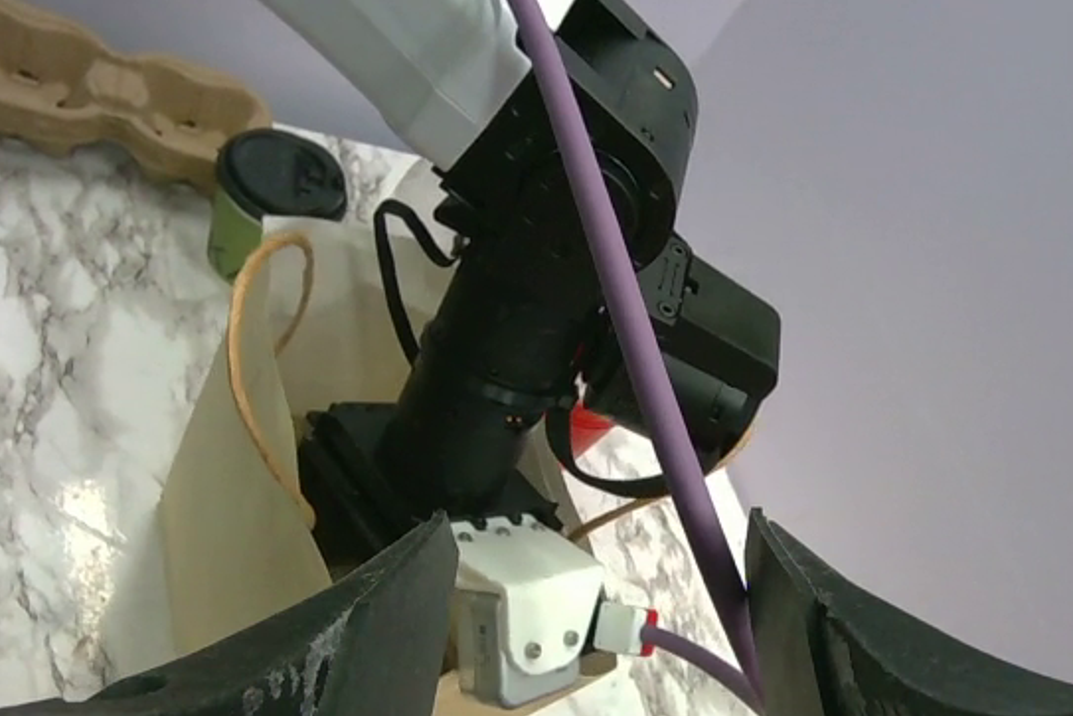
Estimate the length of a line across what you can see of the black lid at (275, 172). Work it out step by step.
Real size ≈ 8.6 cm
Edges: (216, 171), (342, 175)
Size in the image = √((342 − 216)² + (175 − 171)²) = 126 px
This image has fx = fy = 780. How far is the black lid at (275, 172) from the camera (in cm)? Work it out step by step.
Depth = focal length × real size ÷ size in the image = 780 × 8.6 ÷ 126 = 53.2 cm
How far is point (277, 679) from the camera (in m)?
0.08
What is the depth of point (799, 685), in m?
0.10
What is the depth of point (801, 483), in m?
0.82
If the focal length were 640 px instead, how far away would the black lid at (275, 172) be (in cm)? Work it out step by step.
Depth = focal length × real size ÷ size in the image = 640 × 8.6 ÷ 126 = 43.7 cm
